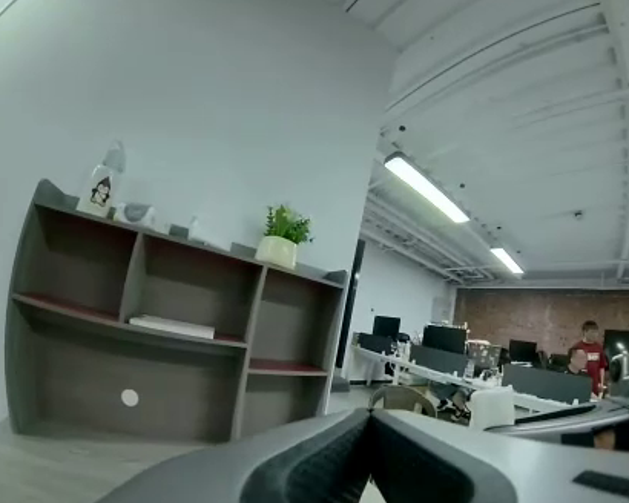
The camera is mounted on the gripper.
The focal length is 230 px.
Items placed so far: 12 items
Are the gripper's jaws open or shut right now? They look closed, or nearly so.
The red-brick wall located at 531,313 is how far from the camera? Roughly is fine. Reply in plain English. The red-brick wall located at 531,313 has a depth from the camera of 3.2 meters.
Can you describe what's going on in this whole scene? The view shows an office with a grey shelf unit against a pale wall, holding a bottle, a potted plant and a few small items. Further back there are desks with dark screens, and a couple of people are near them. Part of the gripper fills the bottom of the view.
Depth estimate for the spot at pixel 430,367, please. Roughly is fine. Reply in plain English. The estimated depth of the spot at pixel 430,367 from the camera is 2.2 meters.
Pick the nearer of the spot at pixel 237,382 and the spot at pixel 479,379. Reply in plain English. Checking the spot at pixel 237,382 against the spot at pixel 479,379, the one with less depth is the spot at pixel 237,382.
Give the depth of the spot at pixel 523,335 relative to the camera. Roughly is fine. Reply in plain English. Along the camera's viewing axis, the spot at pixel 523,335 is 3.2 meters out.
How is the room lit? Bright strip lights on the ceiling light the room.
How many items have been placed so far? 12 items
